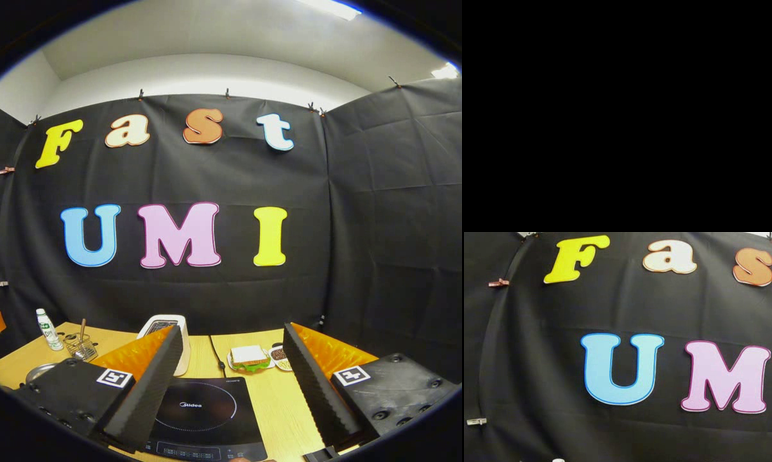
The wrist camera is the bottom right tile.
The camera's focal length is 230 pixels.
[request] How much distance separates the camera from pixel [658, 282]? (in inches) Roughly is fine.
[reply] 37
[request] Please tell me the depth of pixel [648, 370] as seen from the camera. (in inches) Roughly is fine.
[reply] 34
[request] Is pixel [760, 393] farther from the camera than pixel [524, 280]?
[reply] No
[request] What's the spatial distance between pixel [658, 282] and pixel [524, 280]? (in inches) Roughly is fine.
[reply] 27
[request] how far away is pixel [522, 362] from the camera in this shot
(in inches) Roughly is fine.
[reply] 38
